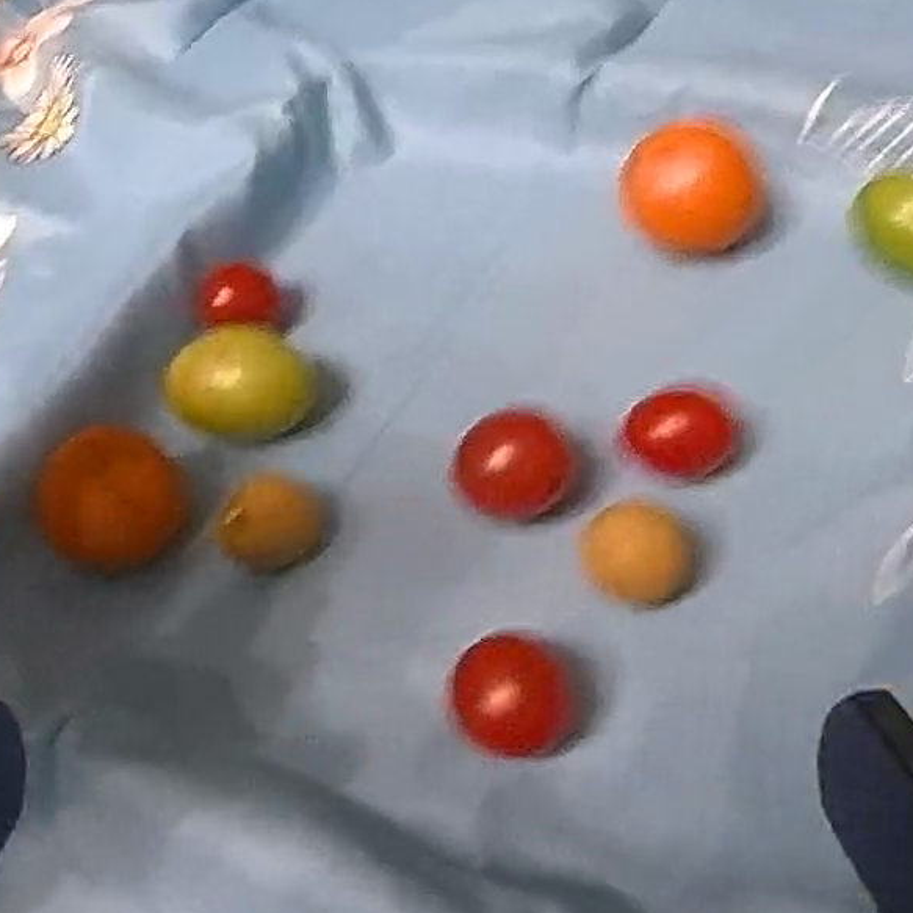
If the red tomato at (505, 688) slid steadily rightward across the picture while the large orange at (104, 497) stayed put, would their side-to-side gap shrink at first?
A. no B. yes
Answer: A. no
Suppose an object were set at the exact midpoint of the red tomato at (505, 688) and the large orange at (104, 497). Would it show up right of the red tomato at (505, 688) in the image?
A. no B. yes
Answer: A. no
